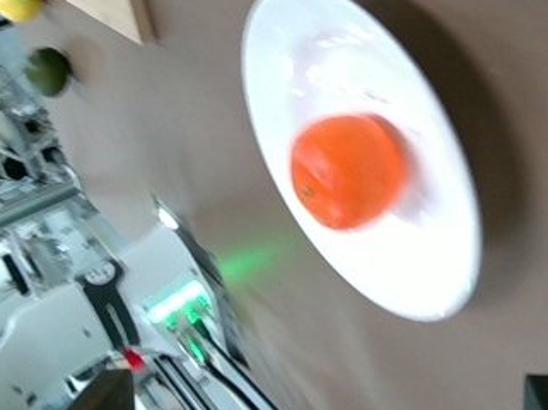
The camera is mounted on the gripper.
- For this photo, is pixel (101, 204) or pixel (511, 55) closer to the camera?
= pixel (511, 55)
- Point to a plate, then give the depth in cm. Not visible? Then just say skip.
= (398, 269), 43.4 cm
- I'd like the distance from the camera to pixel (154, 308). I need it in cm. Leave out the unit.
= 91.1
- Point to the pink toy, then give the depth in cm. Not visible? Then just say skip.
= skip
